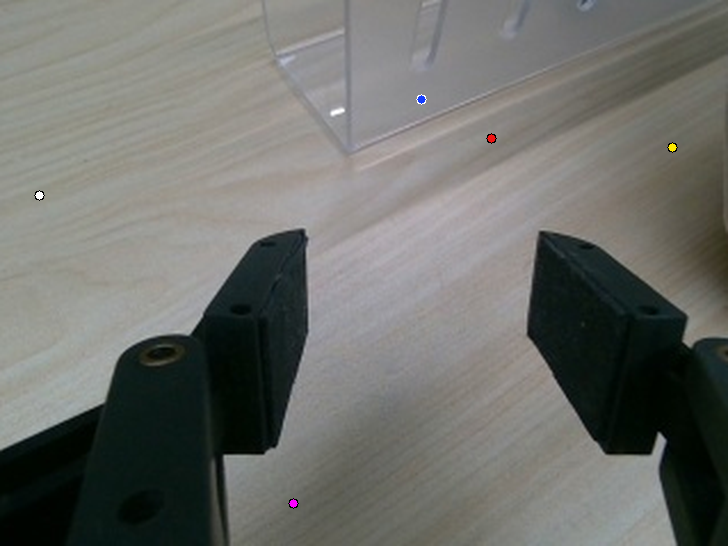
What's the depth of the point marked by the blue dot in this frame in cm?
18.2 centimetres.
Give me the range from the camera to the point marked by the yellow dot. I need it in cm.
19.2 centimetres.
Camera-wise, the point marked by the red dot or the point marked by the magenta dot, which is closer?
The point marked by the magenta dot.
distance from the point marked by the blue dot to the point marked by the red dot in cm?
3.3 centimetres.
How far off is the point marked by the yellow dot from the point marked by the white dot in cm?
23.7 centimetres.
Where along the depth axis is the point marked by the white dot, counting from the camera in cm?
17.4 centimetres.
